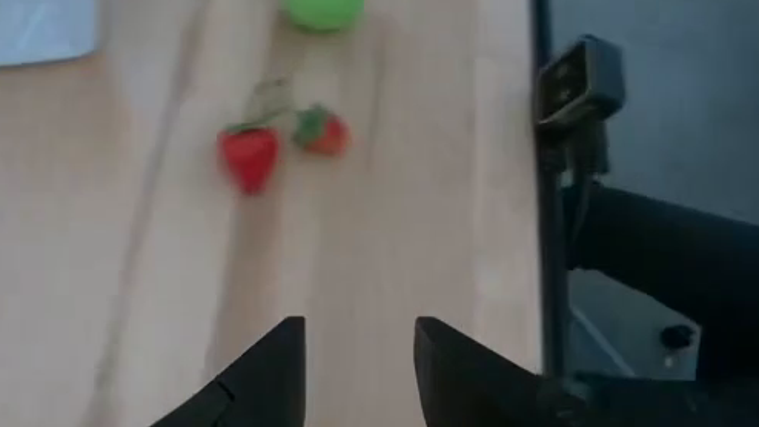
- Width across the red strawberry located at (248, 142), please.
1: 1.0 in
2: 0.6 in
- 1
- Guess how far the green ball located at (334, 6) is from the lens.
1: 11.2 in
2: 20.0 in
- 1
